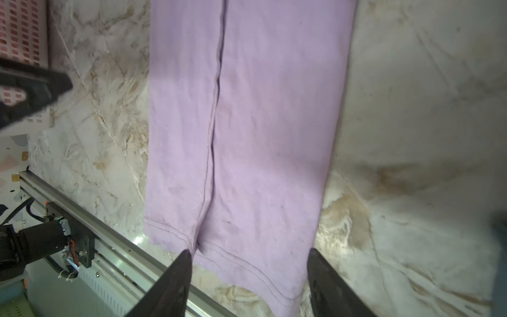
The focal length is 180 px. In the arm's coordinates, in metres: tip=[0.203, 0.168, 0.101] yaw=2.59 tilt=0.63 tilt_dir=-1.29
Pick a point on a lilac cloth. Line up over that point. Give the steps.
Lilac cloth: pixel (235, 195)
Spot straight below the gripper: (290, 207)
Error right in the picture ≈ -0.061 m
Error up in the picture ≈ 0.004 m
Picture right, in the arm's axes = (cos(yaw), sin(yaw)) = (cos(2.59), sin(2.59)) = (-0.852, 0.524)
Picture up, in the arm's axes = (-sin(yaw), cos(yaw)) = (-0.524, -0.852)
Move = error right × picture right + error up × picture up = -0.061 × (-0.852, 0.524) + 0.004 × (-0.524, -0.852) = (0.050, -0.035) m
Target = tip + move = (0.203, 0.168) + (0.050, -0.035) = (0.253, 0.133) m
Distance to move = √(0.050² + (-0.035)²) = 0.061 m
Lined up to begin with (within 0.02 m)? 0.061 ≥ 0.02, so no
